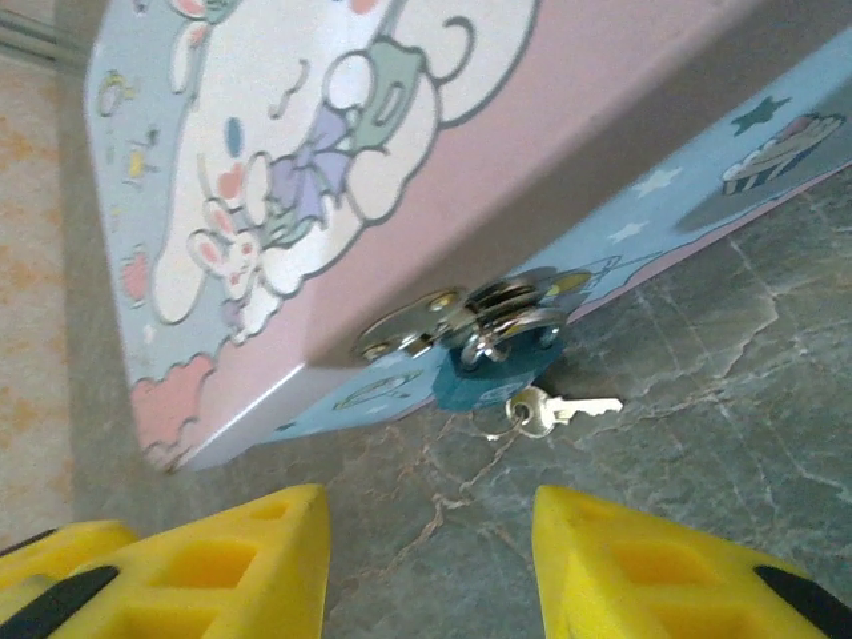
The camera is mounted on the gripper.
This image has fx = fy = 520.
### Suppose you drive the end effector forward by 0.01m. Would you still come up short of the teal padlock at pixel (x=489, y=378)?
Yes

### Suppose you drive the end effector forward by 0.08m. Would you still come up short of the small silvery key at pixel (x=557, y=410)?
No

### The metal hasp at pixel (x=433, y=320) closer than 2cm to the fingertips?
No

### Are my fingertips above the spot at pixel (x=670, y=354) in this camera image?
No.

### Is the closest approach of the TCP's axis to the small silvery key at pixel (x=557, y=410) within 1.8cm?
No

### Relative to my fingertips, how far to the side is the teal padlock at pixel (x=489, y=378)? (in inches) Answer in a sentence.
The lateral move that lines the hand up with the teal padlock at pixel (x=489, y=378) is 0.5in right.

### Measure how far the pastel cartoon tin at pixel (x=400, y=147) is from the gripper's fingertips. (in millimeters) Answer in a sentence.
The gap between the jaw tips and the pastel cartoon tin at pixel (x=400, y=147) is about 63mm.

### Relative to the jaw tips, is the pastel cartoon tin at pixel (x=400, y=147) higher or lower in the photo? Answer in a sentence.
The pastel cartoon tin at pixel (x=400, y=147) is higher in the photo.

